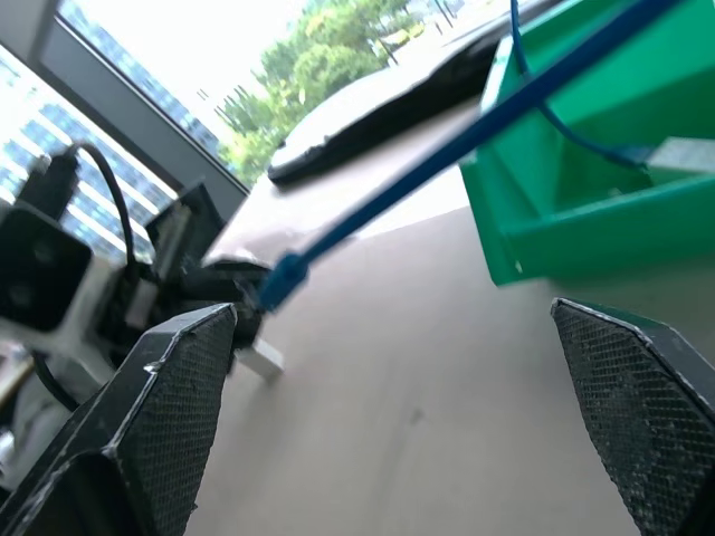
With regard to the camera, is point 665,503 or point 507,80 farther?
point 507,80

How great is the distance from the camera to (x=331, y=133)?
0.638 meters

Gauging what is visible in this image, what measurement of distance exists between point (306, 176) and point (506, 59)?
0.450 metres

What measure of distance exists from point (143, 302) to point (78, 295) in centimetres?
2.6

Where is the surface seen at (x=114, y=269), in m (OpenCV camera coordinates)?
(-0.107, 0.001, 0.197)

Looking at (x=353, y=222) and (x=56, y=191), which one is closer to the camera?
(x=353, y=222)

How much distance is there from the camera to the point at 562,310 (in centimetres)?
9.9

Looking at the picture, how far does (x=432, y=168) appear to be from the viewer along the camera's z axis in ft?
0.413

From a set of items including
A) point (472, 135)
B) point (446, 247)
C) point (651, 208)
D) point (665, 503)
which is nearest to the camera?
point (665, 503)

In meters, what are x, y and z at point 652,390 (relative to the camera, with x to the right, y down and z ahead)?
(0.046, 0.019, 0.067)

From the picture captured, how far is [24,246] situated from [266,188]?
0.641 metres

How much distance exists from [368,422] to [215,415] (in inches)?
7.65

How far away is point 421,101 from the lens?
0.531 meters

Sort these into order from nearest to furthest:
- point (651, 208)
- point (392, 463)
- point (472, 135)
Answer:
point (472, 135) → point (651, 208) → point (392, 463)

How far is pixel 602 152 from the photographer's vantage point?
0.837 feet

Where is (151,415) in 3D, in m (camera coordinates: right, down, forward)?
(-0.029, 0.021, 0.063)

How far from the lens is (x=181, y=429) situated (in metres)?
0.071

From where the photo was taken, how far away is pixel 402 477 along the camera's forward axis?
0.740ft

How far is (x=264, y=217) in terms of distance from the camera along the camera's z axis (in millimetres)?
687

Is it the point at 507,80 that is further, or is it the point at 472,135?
the point at 507,80

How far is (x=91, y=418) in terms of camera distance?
59 mm

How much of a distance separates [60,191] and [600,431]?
0.219 meters

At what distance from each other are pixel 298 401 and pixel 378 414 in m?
0.085
